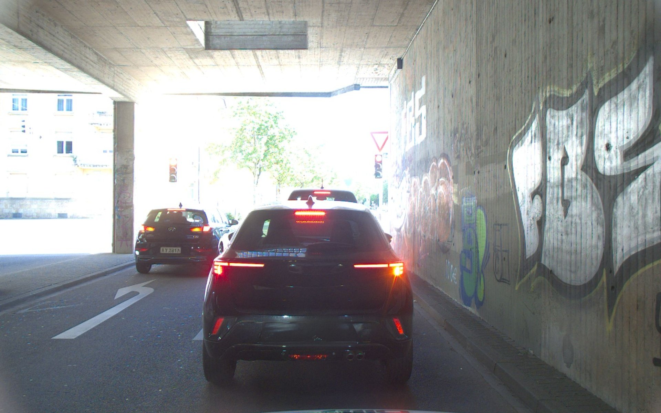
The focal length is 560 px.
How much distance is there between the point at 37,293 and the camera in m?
8.77

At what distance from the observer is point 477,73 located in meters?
7.52

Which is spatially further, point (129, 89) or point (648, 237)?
point (129, 89)

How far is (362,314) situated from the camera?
13.8ft

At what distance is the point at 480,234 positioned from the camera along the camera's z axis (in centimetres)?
742

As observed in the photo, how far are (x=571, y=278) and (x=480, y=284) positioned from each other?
8.39 ft

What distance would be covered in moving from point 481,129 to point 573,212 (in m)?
2.69

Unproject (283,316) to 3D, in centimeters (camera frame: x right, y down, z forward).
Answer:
(-40, 82, 424)

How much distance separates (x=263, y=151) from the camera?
177 feet

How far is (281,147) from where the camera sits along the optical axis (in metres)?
56.1

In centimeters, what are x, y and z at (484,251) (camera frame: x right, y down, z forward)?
(192, 59, 716)

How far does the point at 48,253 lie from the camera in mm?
16704

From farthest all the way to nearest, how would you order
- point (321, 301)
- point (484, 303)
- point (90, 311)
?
point (90, 311), point (484, 303), point (321, 301)

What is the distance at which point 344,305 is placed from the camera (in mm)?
4179

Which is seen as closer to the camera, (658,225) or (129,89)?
(658,225)

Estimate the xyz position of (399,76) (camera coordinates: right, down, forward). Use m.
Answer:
(1.63, -3.11, 14.31)

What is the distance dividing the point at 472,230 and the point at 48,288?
690cm

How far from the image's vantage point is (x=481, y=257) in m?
7.30

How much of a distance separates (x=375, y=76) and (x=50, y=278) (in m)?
9.48

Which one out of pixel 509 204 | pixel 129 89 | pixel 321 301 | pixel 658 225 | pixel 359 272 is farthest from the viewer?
pixel 129 89

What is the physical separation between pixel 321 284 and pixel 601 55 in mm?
2750

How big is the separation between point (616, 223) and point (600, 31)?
4.71 feet
